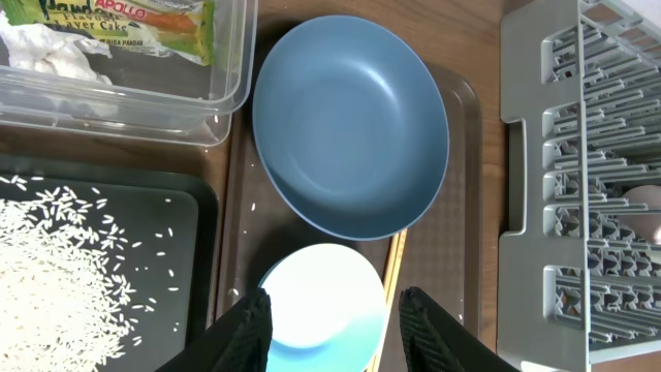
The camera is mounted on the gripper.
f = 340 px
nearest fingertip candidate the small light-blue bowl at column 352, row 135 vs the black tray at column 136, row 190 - the black tray
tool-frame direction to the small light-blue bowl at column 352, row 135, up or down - down
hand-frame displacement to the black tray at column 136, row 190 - 149 millimeters left, 43 millimeters down, 156 millimeters forward
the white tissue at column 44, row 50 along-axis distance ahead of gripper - 149 millimeters
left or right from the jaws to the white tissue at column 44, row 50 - left
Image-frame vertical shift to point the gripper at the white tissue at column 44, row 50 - up
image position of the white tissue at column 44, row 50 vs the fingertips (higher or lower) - higher
